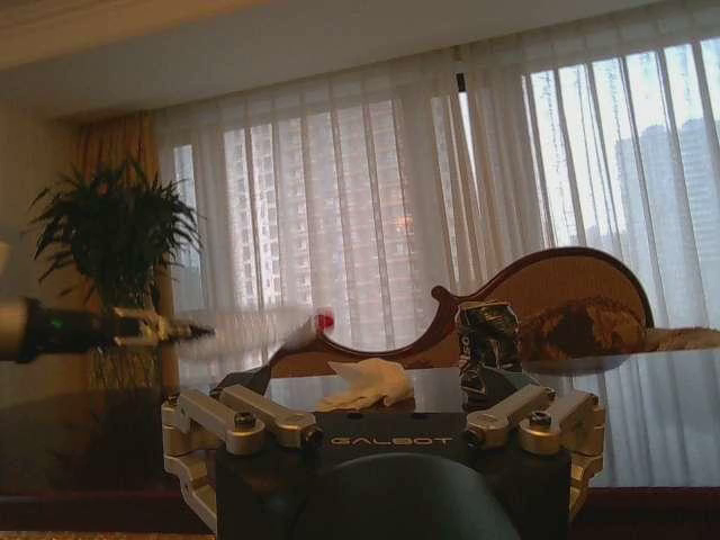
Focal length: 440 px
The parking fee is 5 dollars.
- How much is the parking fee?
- The parking fee is 5 dollars.
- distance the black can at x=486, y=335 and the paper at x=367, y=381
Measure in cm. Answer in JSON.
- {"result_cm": 14}
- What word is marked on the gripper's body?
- GALBOT
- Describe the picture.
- A robot's gripper faces a shiny table with a dark can and crumpled tissue, while another arm at the left holds a blurry clear bottle with a red cap in front of a curtained window, a sofa and a plant.
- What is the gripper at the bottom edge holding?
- It doesn't appear to be holding anything.
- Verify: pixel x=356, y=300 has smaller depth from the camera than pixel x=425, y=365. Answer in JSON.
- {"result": false}
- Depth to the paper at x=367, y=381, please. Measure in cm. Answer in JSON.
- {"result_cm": 49}
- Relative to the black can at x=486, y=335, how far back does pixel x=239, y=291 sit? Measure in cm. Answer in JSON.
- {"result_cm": 228}
